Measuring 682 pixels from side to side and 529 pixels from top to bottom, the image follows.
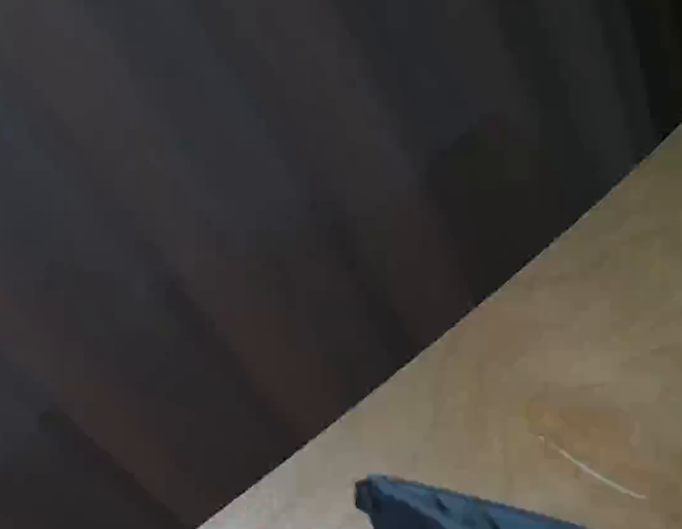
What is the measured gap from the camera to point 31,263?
0.633 m

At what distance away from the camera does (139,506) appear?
2.778 ft

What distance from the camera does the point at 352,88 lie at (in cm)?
77.4

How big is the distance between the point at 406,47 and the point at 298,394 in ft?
1.625

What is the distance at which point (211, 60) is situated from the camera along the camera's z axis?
2.177 ft

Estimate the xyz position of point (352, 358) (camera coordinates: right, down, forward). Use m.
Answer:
(0.023, 0.139, 0.951)

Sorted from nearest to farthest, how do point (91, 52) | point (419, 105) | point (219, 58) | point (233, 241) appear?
point (91, 52)
point (219, 58)
point (233, 241)
point (419, 105)

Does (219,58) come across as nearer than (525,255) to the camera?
Yes

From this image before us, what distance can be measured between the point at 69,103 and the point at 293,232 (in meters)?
0.328

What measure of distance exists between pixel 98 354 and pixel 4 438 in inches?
6.57

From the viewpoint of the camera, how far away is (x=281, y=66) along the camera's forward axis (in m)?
0.712

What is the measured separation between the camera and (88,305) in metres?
0.689

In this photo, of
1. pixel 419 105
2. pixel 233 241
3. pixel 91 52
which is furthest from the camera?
pixel 419 105

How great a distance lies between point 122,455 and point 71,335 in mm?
212

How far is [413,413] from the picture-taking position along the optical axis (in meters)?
0.238

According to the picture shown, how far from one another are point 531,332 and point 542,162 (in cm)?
80.6

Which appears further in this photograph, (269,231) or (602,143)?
(602,143)

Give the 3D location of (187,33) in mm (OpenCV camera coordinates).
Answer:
(-154, -248, 640)

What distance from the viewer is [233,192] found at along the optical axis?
29.02 inches

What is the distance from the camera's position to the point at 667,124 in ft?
3.711

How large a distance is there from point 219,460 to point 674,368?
2.563 feet

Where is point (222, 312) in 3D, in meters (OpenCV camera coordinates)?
(-0.146, 0.061, 0.794)

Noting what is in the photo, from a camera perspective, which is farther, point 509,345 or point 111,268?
point 111,268
